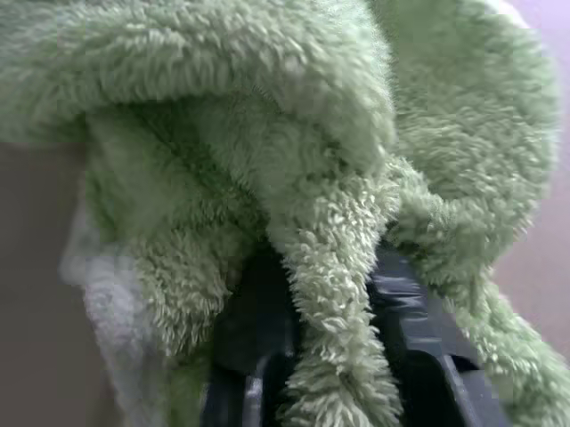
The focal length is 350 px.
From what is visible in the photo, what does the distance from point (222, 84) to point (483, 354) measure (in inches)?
3.08

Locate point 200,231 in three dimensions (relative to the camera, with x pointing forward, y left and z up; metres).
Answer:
(0.075, 0.017, -0.004)

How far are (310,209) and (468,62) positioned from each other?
0.190 ft

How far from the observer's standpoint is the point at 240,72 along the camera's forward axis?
0.06m

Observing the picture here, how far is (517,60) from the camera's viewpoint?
8.1 cm

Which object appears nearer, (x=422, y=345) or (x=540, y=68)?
(x=422, y=345)

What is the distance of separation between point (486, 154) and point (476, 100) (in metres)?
0.01

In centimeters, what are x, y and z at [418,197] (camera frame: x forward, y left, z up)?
(7.6, -3.0, 0.4)

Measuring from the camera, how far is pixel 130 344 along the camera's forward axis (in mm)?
69

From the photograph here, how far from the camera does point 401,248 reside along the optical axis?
0.08 meters

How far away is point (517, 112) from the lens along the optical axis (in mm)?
80

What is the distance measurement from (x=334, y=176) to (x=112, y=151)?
46mm

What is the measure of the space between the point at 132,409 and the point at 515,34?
4.82 inches

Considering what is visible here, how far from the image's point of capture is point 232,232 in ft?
0.25

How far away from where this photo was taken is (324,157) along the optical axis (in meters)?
0.07

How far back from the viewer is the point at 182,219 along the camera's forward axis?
2.98 inches

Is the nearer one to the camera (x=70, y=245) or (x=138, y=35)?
(x=138, y=35)

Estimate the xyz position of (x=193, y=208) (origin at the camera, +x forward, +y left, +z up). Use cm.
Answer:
(7.5, 1.8, 0.1)

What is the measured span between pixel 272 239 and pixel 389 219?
0.96 inches

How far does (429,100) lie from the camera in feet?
0.30
